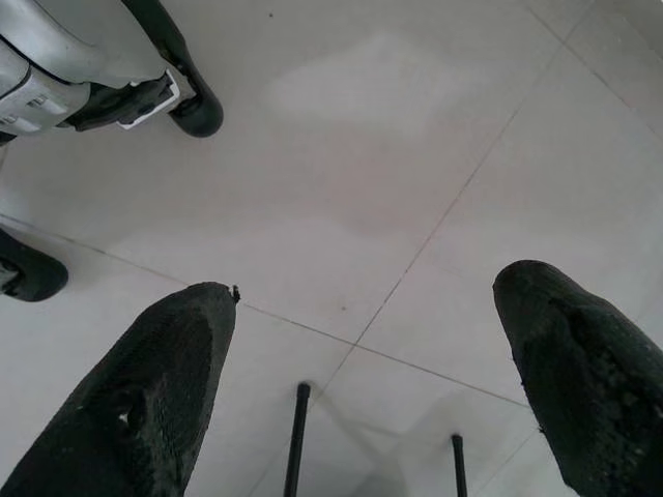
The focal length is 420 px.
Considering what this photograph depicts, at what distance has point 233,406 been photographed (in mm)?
766

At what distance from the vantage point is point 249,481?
86.8 centimetres

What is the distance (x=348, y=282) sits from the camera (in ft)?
2.331

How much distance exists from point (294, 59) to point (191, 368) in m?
0.557

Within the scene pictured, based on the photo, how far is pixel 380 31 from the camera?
574 millimetres

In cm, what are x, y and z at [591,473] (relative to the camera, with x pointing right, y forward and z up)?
(4.2, 6.7, -3.7)

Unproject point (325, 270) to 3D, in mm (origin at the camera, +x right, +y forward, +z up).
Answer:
(-8, 691, -47)

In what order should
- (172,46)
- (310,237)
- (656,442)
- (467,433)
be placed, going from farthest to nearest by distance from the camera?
(467,433)
(310,237)
(172,46)
(656,442)

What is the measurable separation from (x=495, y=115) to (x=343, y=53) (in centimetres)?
26.7

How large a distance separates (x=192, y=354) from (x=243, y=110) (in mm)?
544

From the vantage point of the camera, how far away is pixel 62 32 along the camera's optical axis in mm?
230

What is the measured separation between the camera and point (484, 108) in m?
0.653

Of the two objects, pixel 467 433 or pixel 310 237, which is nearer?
pixel 310 237

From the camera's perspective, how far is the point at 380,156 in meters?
0.640

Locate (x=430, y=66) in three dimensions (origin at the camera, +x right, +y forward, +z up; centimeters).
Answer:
(14.5, 60.8, 25.6)

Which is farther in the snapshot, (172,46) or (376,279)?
(376,279)

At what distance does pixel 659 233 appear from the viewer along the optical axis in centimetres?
87.4

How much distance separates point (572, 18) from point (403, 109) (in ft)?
0.982

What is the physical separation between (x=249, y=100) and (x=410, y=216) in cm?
31.1

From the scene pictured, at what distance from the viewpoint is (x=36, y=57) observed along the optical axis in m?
0.228

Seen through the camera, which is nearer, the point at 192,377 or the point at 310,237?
the point at 192,377

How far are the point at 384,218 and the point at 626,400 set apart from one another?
625 mm

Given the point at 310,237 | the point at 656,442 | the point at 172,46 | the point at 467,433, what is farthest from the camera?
the point at 467,433
